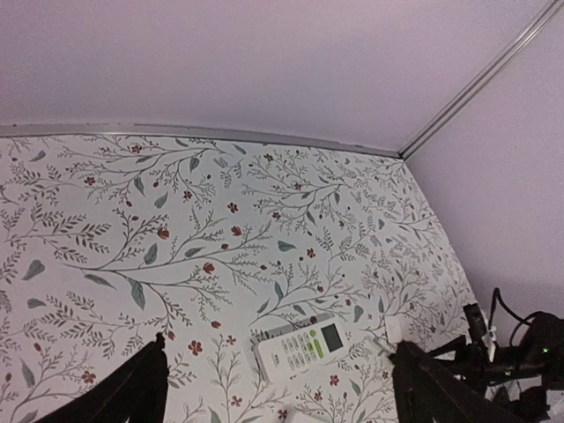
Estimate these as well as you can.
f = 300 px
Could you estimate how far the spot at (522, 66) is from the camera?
Around 55.9 cm
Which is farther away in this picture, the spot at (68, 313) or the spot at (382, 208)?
The spot at (382, 208)
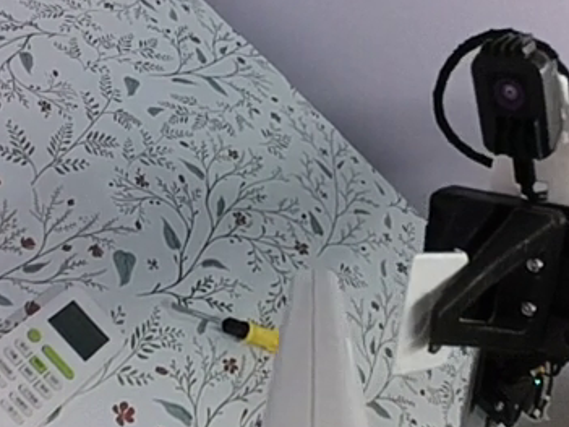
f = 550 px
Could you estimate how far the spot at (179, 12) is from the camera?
Around 71.8 cm
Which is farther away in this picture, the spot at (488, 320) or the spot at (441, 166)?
The spot at (441, 166)
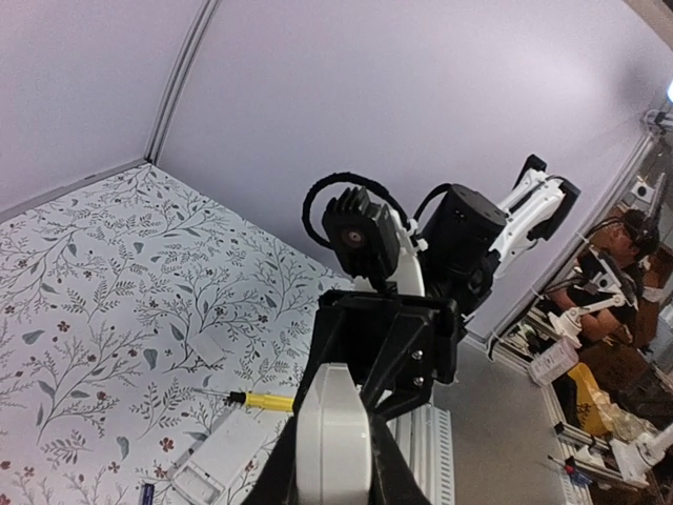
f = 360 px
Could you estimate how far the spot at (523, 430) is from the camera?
Around 64.4 cm
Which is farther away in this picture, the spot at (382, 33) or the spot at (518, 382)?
The spot at (518, 382)
